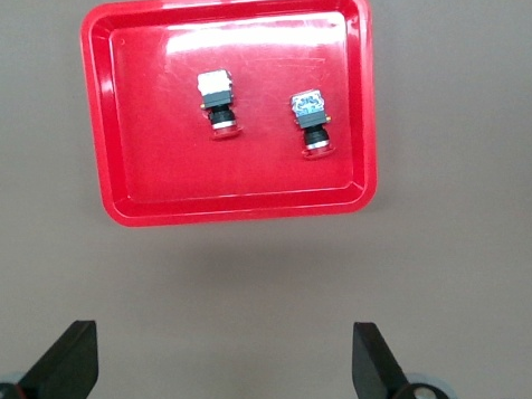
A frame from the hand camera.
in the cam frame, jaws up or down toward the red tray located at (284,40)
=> Up
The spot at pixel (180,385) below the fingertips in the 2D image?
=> Yes
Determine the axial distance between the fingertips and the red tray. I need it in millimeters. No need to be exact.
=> ~378 millimetres
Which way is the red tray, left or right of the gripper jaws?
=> Right
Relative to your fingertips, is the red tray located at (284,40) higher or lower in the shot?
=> Higher
